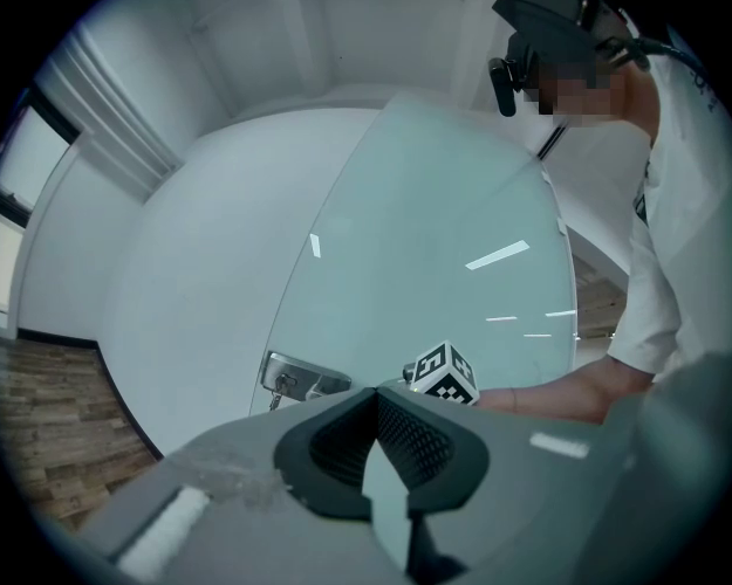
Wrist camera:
**Question:** The surface at (444, 363) closer than the surface at (335, 365)?
1) No 2) Yes
**Answer:** 2)

**Question:** Please determine whether the surface at (459, 398) is closer to the camera than the surface at (268, 373).
1) Yes 2) No
**Answer:** 1)

**Question:** Tell me: the surface at (348, 357) or the surface at (298, 370), which is nearer the camera?
1) the surface at (298, 370) 2) the surface at (348, 357)
**Answer:** 1)

